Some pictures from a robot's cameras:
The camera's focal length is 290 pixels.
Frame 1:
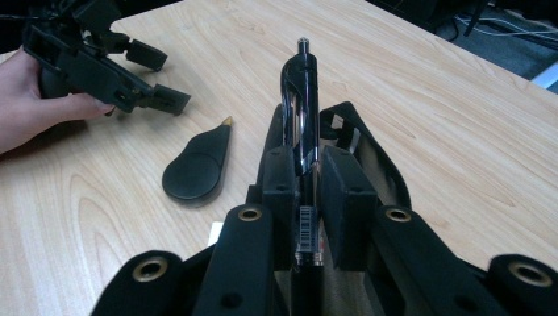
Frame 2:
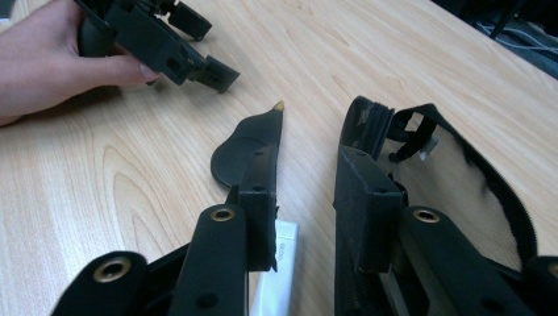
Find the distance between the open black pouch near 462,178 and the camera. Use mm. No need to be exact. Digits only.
179
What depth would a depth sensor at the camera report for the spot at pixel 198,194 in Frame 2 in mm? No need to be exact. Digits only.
212
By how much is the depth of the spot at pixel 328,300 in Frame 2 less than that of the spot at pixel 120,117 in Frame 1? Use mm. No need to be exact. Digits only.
118
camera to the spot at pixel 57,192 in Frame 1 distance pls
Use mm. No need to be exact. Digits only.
243
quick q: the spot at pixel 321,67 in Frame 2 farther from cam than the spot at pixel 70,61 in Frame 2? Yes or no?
yes
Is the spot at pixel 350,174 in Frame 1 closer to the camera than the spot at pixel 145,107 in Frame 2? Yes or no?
yes
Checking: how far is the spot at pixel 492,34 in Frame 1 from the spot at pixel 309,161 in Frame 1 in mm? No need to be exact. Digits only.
1905
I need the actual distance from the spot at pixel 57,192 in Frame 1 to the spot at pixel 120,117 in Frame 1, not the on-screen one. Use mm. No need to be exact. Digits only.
93
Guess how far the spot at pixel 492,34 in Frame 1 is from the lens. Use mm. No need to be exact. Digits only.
1504
